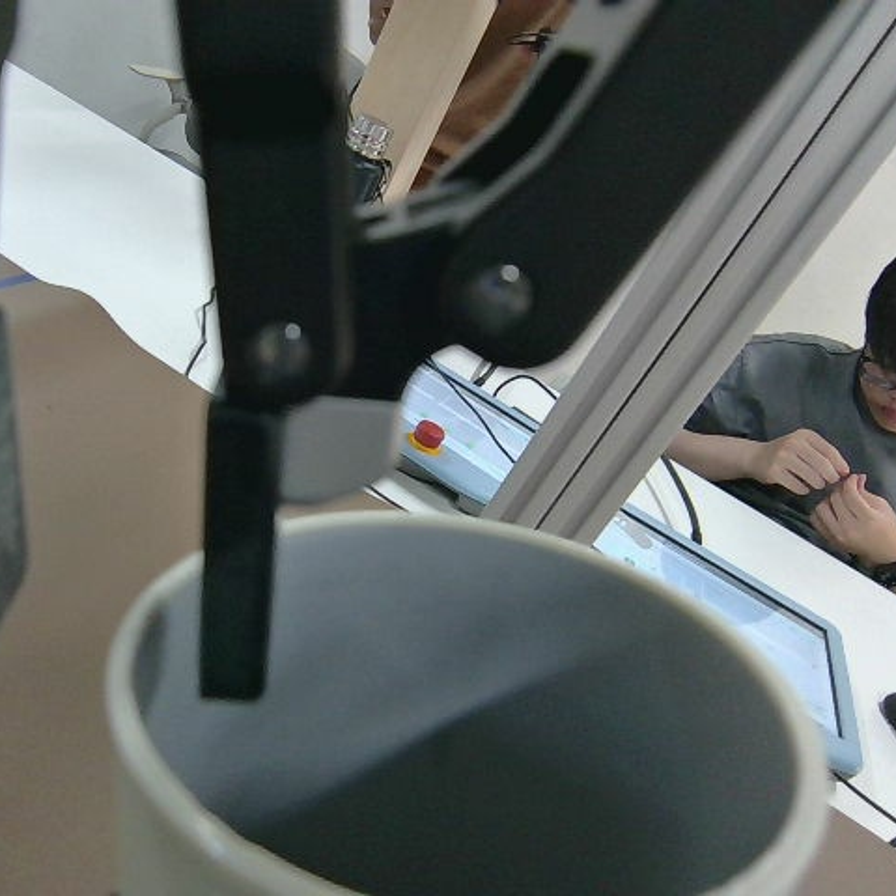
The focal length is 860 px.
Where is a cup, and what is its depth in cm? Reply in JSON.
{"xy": [495, 710], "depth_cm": 14.9}
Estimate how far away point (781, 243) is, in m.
0.41
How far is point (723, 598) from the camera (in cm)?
83.7
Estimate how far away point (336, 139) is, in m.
0.07
